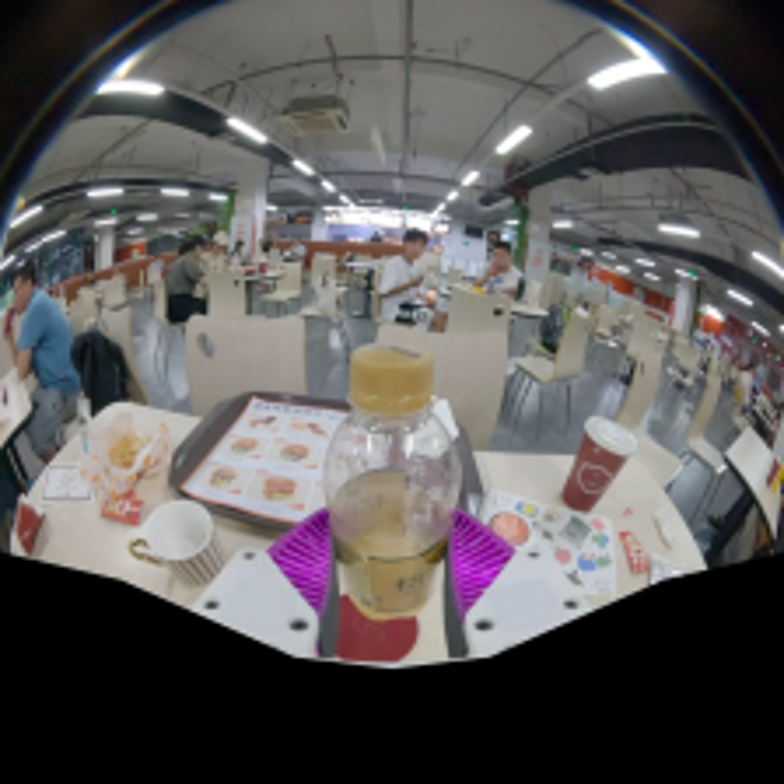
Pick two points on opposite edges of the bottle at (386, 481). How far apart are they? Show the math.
Physical size ≈ 4.5 cm
Opposite edges: (327, 481), (460, 481)
Apparent size = 460 − 327 = 133 px
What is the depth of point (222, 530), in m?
0.289
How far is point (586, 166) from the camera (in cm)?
273.8
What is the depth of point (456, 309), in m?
1.581
